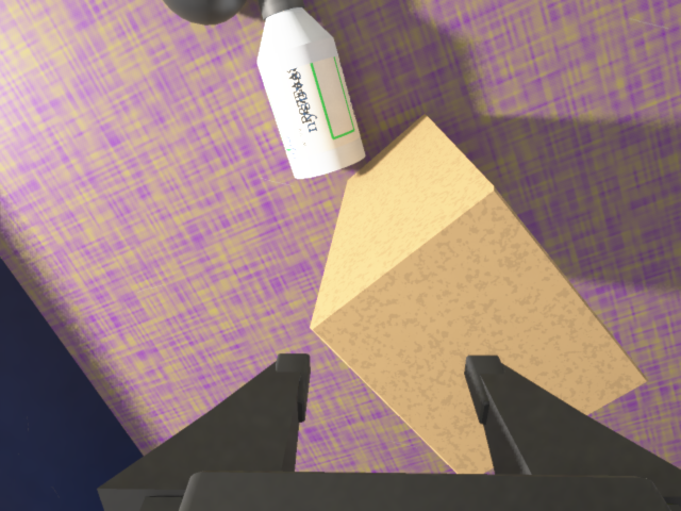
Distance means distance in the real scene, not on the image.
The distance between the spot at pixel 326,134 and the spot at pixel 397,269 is 19.3 centimeters.
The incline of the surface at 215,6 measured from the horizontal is 56 deg.
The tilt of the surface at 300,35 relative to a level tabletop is 39 deg.
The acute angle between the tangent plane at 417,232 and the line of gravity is 0 deg.
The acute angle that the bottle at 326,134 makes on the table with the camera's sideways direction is 74 deg.
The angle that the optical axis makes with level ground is 68 deg.
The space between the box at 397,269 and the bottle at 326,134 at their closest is 0.9 centimeters.
